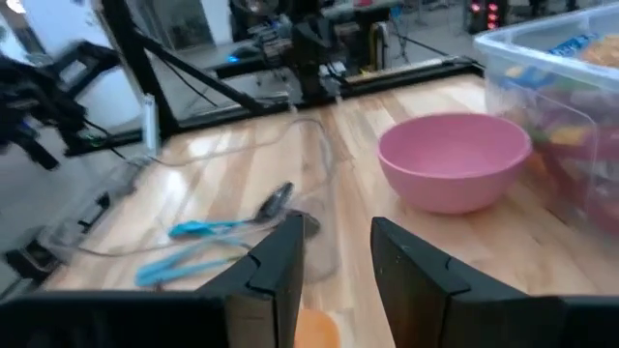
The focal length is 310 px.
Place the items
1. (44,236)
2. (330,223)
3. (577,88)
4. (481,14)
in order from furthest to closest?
(481,14)
(44,236)
(330,223)
(577,88)

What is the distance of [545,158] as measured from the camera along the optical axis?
0.324 m

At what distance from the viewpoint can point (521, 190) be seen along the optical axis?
35.4 cm

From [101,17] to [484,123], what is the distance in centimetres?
73.5

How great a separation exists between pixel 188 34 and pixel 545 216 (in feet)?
20.539

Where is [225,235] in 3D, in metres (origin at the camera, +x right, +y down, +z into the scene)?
(-0.104, 0.075, 0.393)

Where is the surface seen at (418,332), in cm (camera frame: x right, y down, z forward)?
(2.5, 3.6, 7.1)

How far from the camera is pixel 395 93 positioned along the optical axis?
0.715 metres

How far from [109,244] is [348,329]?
350mm

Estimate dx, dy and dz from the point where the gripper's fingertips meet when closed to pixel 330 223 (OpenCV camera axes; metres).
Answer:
(0.014, 0.039, 0.265)

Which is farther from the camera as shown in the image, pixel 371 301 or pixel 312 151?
pixel 312 151

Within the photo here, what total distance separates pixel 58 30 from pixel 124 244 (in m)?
4.189

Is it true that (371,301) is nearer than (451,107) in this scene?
Yes

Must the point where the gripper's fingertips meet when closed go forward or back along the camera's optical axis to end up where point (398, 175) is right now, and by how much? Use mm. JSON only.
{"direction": "forward", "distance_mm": 204}

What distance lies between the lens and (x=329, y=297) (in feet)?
0.940

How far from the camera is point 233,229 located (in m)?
0.400

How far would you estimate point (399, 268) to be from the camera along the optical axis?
80mm

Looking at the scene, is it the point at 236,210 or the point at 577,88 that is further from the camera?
the point at 236,210

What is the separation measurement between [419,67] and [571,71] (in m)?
0.604

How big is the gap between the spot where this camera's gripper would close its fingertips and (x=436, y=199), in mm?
224

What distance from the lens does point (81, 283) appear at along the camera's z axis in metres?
0.370

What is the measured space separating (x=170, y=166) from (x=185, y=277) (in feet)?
1.075

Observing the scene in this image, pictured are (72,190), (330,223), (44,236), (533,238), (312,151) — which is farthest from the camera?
(72,190)

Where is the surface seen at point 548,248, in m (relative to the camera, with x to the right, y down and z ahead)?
(0.216, 0.067, 0.282)

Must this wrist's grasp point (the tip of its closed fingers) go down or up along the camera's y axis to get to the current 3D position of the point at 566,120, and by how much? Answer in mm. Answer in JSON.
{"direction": "up", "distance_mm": 66}

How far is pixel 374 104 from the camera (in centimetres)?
67.5

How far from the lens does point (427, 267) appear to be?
6.9 cm
